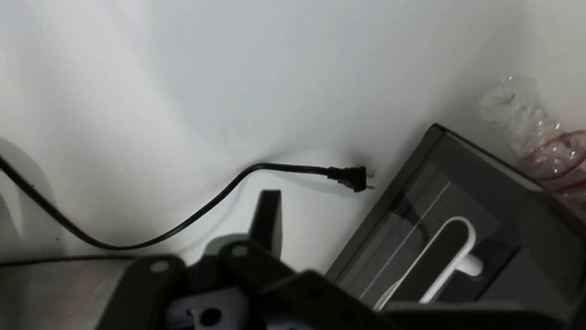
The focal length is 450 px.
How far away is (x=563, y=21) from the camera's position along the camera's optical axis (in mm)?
407

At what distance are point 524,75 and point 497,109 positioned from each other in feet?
0.138

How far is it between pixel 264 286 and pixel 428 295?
7.85 inches

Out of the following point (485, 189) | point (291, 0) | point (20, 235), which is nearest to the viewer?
point (485, 189)

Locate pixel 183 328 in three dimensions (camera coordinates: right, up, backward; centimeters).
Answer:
(-2.7, -4.1, -11.5)

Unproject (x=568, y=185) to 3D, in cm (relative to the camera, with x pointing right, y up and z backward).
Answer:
(26.9, -2.0, -42.3)

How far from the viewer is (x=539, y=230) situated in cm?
14.5

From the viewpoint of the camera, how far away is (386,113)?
439 millimetres

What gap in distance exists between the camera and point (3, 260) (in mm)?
498

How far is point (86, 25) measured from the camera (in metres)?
0.425

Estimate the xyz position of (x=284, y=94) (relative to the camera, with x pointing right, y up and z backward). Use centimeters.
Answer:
(-0.8, 6.9, -43.7)

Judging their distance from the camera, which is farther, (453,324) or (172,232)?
(172,232)

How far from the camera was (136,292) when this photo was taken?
0.101 metres

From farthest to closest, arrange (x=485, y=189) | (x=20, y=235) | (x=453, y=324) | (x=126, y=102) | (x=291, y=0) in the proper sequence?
(x=20, y=235) → (x=126, y=102) → (x=291, y=0) → (x=485, y=189) → (x=453, y=324)

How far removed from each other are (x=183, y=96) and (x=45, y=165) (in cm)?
16.0

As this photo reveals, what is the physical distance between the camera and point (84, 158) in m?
0.463

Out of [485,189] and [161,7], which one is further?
[161,7]

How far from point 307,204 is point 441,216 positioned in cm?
15.0

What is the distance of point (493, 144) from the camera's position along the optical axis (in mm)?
443

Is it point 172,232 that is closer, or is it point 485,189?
point 485,189

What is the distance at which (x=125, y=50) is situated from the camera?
430 millimetres

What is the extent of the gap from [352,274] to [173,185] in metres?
0.204

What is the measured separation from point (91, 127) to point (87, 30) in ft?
0.302
